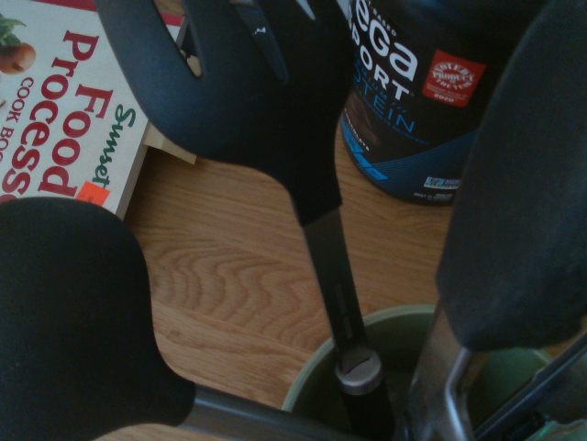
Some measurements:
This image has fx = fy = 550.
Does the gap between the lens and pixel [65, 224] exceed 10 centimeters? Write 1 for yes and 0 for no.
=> 1
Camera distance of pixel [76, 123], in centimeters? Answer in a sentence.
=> The distance from the camera to pixel [76, 123] is 37.0 centimeters.
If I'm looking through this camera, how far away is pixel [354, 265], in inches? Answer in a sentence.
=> The distance from the camera to pixel [354, 265] is 14.8 inches.
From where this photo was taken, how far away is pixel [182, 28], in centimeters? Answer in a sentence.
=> Along the camera's viewing axis, pixel [182, 28] is 39.7 centimeters out.
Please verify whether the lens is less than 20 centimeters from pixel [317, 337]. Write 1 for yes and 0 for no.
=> 0
